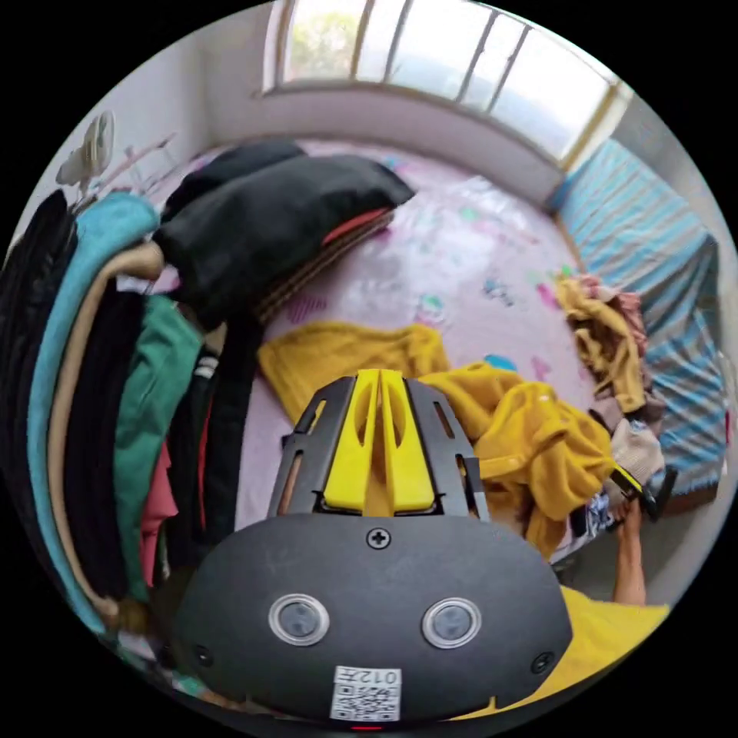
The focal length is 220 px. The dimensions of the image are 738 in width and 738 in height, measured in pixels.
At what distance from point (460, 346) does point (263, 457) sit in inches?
20.47

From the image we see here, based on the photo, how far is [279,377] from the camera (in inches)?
16.67

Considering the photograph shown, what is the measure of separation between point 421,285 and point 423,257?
0.13m

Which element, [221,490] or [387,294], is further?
[387,294]

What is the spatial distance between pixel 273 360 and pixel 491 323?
1.969 feet

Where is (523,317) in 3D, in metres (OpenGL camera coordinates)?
(0.526, 0.201, -0.622)

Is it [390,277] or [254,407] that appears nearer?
[254,407]

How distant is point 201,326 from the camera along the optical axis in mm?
309

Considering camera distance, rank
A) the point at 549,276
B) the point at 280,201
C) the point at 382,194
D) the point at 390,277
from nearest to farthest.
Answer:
the point at 280,201, the point at 382,194, the point at 390,277, the point at 549,276

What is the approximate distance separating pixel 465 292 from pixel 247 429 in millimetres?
682

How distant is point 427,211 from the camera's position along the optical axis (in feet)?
2.40

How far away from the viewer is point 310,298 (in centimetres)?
49.9

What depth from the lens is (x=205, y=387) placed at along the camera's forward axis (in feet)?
1.01

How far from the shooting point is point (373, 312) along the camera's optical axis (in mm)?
514

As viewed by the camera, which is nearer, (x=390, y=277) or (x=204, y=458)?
(x=204, y=458)

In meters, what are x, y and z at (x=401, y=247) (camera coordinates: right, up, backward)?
(0.097, 0.407, -0.616)

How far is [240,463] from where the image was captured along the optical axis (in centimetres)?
35.3

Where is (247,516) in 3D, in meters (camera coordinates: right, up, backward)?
(-0.238, -0.271, -0.325)

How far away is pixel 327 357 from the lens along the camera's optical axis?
1.485 feet

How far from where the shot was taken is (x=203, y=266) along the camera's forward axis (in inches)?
10.54

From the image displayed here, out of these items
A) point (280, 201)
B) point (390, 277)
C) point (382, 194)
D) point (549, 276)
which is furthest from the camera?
point (549, 276)

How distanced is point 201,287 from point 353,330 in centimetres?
31.4

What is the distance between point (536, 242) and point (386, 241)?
983 millimetres
